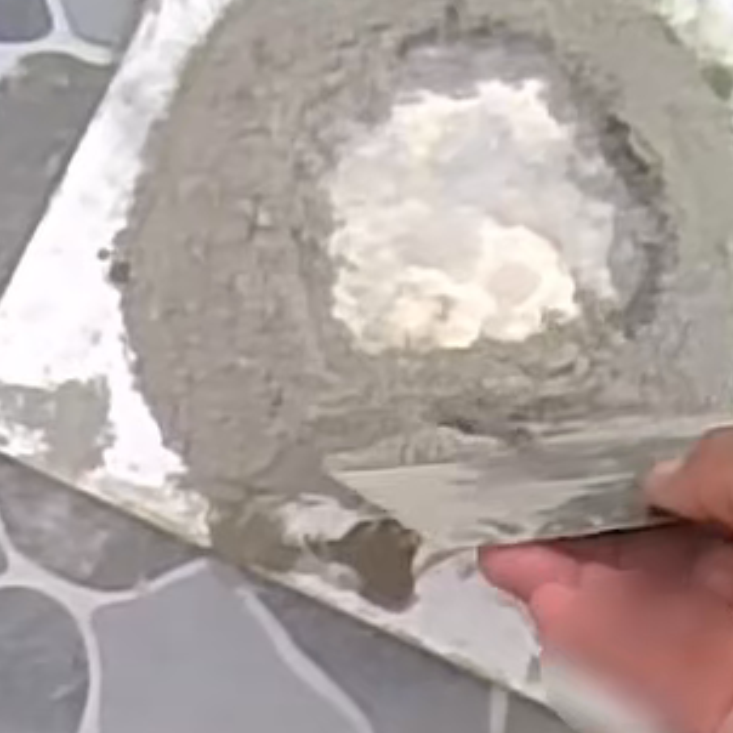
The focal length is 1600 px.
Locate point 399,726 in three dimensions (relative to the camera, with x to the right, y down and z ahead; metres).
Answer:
(0.010, 0.116, 0.509)

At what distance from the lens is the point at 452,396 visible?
49.3 cm

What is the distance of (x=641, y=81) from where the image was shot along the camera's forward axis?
531 mm

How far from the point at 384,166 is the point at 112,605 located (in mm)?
162

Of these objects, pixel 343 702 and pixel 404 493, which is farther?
pixel 343 702

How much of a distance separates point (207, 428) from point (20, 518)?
0.066 meters

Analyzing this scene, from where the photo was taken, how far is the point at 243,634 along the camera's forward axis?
0.506 meters

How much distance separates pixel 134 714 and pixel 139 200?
16.2 cm

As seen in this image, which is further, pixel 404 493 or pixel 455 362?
pixel 455 362

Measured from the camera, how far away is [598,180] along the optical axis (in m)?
0.521

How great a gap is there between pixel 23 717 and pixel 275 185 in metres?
0.181

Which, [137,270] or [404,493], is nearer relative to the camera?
[404,493]

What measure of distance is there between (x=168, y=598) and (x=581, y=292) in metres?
0.163

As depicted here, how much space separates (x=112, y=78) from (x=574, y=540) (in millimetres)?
225

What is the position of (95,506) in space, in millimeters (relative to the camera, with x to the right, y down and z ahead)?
(-86, 44, 509)

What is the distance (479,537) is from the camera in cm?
40.1

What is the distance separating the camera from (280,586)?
1.669 feet

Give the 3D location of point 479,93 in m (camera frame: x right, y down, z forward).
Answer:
(0.036, -0.086, 0.523)

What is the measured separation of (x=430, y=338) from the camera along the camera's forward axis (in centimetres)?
50.6

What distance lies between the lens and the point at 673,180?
1.707 feet

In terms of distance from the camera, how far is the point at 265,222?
491 mm
